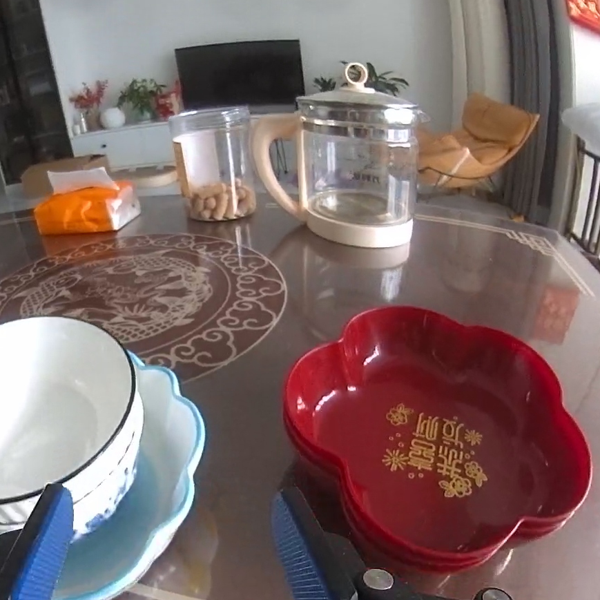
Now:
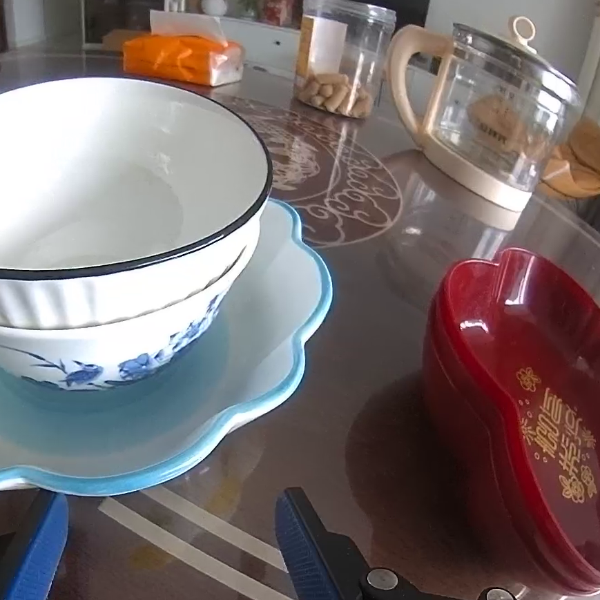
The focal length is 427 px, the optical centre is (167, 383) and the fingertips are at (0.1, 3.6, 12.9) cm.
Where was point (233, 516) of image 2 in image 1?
[210, 593]
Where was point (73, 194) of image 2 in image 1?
[22, 413]
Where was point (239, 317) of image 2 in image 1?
[159, 455]
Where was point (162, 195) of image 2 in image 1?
[72, 401]
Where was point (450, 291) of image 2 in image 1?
[293, 390]
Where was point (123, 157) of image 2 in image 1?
[47, 378]
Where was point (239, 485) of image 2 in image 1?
[207, 568]
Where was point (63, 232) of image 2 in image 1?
[17, 440]
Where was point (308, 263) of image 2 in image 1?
[186, 412]
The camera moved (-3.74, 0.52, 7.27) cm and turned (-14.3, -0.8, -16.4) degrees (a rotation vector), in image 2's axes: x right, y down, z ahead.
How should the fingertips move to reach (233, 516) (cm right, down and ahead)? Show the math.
Match in image 1: (210, 593)
Lens distortion: too large to triangulate
Depth ≈ 14.0 cm
Right of the camera ≈ 2.3 cm
Down from the camera ≈ 4.5 cm
Offset = (right, down, depth) − fingertips = (2.3, 4.5, 14.0) − (0.1, 3.6, 12.9) = (2.2, 0.9, 1.1) cm
Between the fingers? maybe
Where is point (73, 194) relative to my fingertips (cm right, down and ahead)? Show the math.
Match in image 1: (22, 413)
Lens distortion: too large to triangulate
Depth ≈ 15.1 cm
Right of the camera ≈ -3.6 cm
Down from the camera ≈ -7.3 cm
Offset = (right, down, depth) − fingertips = (-3.6, -7.3, 15.1) − (0.1, 3.6, 12.9) = (-3.7, -10.9, 2.2) cm
Between the fingers? no
